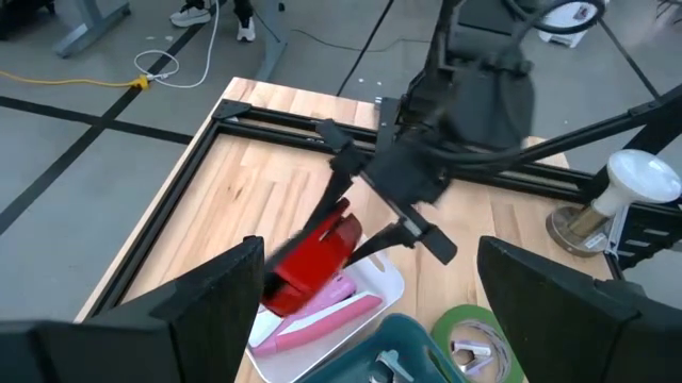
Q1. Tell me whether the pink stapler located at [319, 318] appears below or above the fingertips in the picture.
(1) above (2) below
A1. (2) below

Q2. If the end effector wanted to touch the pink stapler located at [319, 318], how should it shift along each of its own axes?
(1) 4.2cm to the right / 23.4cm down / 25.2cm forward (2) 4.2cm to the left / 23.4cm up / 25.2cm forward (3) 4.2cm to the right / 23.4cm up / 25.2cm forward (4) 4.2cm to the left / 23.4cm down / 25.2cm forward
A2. (4) 4.2cm to the left / 23.4cm down / 25.2cm forward

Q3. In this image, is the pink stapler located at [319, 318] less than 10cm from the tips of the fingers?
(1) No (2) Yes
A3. (1) No

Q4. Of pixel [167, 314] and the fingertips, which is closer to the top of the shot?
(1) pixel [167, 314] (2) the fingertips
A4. (2) the fingertips

